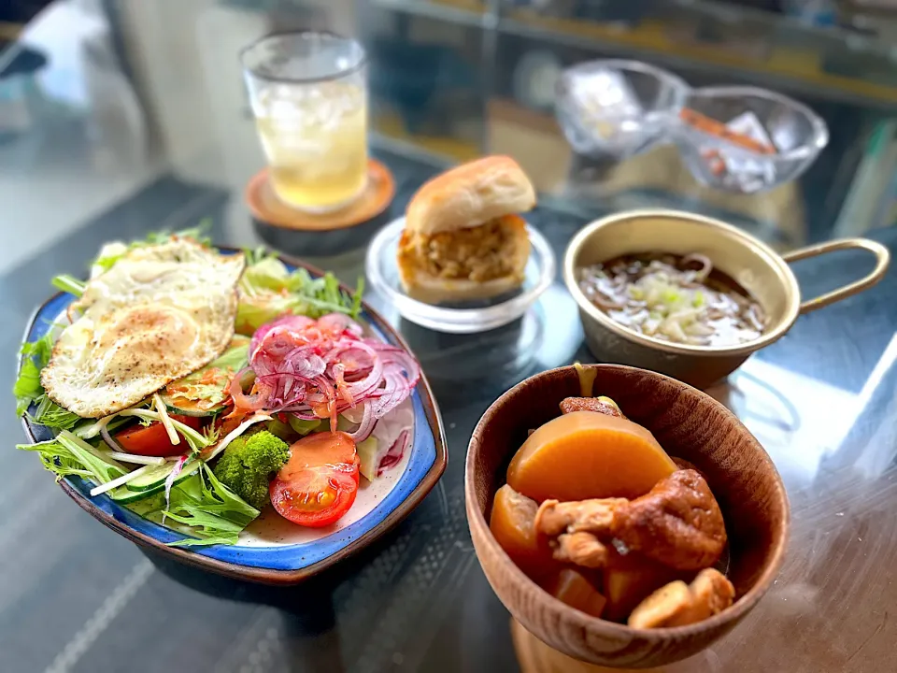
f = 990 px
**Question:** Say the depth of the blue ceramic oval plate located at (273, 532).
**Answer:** Close to 20 inches.

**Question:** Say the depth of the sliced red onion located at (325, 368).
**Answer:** Close to 21 inches.

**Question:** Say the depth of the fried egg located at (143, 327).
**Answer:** Close to 22 inches.

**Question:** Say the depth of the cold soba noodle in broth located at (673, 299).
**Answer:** Close to 24 inches.

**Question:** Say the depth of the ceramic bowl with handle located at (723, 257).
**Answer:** Close to 25 inches.

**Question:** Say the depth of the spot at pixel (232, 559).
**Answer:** Close to 19 inches.

